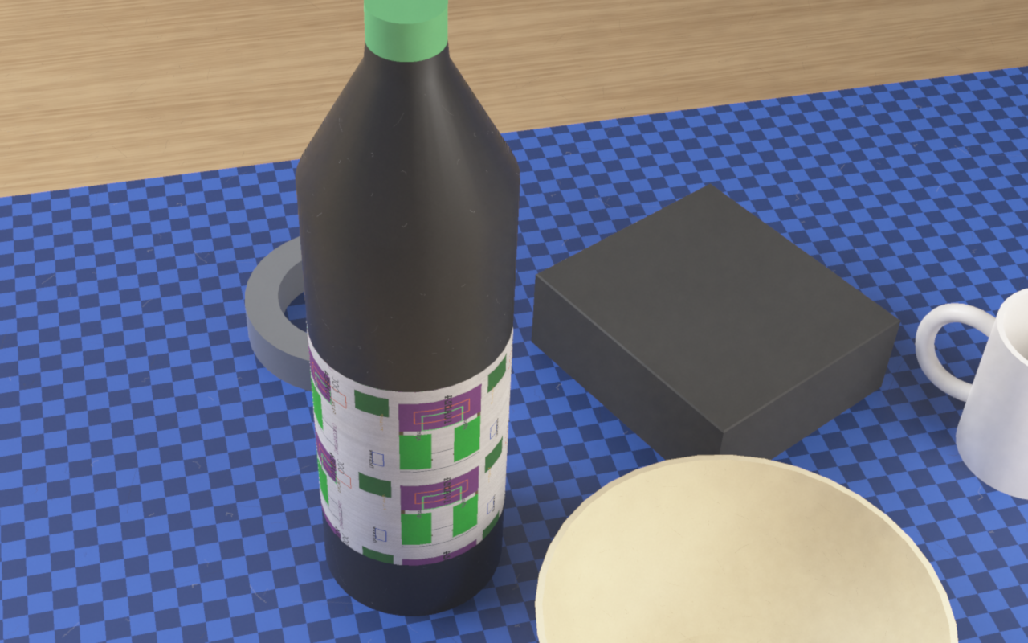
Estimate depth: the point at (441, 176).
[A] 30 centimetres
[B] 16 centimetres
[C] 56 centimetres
[C]
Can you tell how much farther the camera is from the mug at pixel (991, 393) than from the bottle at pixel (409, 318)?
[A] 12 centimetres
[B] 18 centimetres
[B]
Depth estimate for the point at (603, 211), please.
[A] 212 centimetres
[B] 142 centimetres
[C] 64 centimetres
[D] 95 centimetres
[D]
